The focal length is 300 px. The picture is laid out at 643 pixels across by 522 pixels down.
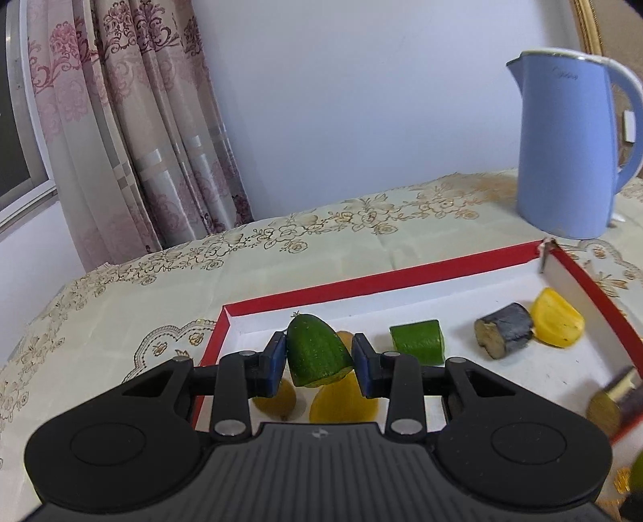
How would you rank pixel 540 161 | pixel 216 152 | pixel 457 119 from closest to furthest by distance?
1. pixel 540 161
2. pixel 457 119
3. pixel 216 152

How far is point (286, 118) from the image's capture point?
1004 mm

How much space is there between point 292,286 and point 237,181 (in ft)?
3.187

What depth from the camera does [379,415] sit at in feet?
0.572

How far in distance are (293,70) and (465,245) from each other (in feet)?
2.995

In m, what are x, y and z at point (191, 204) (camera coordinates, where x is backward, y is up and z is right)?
(-0.837, 0.188, -0.383)

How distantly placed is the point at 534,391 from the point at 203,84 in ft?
4.102

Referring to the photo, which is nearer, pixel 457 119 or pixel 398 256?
pixel 398 256

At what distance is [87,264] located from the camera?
2.347 feet

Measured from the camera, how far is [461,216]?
37.5cm

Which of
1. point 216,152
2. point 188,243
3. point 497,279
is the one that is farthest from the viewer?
point 216,152

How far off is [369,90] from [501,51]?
1.559 ft

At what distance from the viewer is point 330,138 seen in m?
1.000

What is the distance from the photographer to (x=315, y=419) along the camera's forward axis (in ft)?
0.553

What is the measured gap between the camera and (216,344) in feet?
0.777

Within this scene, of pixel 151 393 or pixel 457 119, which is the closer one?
pixel 151 393

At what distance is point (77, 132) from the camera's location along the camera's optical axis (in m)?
0.522

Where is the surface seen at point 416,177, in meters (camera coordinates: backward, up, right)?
(-0.990, 0.314, 0.341)

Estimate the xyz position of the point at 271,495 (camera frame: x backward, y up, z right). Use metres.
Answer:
(-0.041, -0.040, -0.008)

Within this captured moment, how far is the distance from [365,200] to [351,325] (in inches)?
11.60

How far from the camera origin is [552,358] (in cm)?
16.6

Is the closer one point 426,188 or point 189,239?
point 426,188

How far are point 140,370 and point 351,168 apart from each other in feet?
3.139
